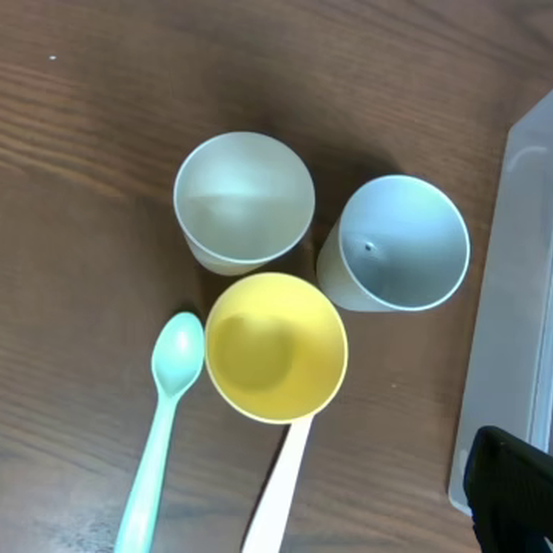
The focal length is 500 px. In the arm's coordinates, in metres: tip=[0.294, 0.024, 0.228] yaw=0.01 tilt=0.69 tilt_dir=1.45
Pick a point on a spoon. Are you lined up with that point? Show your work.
Spoon: at (178, 351)
Where the gripper would land if lowered straight down: (178, 411)
Offset right in the picture ≈ -0.001 m
Offset up in the picture ≈ 0.039 m
Picture right, in the arm's axes = (cos(yaw), sin(yaw)) = (cos(0.01), sin(0.01)) = (1.000, 0.010)
Picture up, in the arm's axes = (-sin(yaw), cos(yaw)) = (-0.010, 1.000)
Move = offset right × picture right + offset up × picture up = -0.001 × (1.000, 0.010) + 0.039 × (-0.010, 1.000) = (-0.001, 0.039) m
Target = tip + move = (0.294, 0.024) + (-0.001, 0.039) = (0.293, 0.063) m
Distance to move = √((-0.001)² + 0.039²) = 0.039 m
Lined up (within 0.02 m)? 0.039 ≥ 0.02, so no
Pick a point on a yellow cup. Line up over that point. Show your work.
Yellow cup: at (274, 329)
Where the gripper would land if lowered straight down: (178, 411)
Offset right in the picture ≈ 0.063 m
Offset up in the picture ≈ 0.054 m
Picture right, in the arm's axes = (cos(yaw), sin(yaw)) = (cos(0.01), sin(0.01)) = (1.000, 0.010)
Picture up, in the arm's axes = (-sin(yaw), cos(yaw)) = (-0.010, 1.000)
Move = offset right × picture right + offset up × picture up = 0.063 × (1.000, 0.010) + 0.054 × (-0.010, 1.000) = (0.062, 0.055) m
Target = tip + move = (0.294, 0.024) + (0.062, 0.055) = (0.356, 0.079) m
Distance to move = √(0.062² + 0.055²) = 0.083 m
Lined up already (within 0.02 m)? 0.083 ≥ 0.02, so no
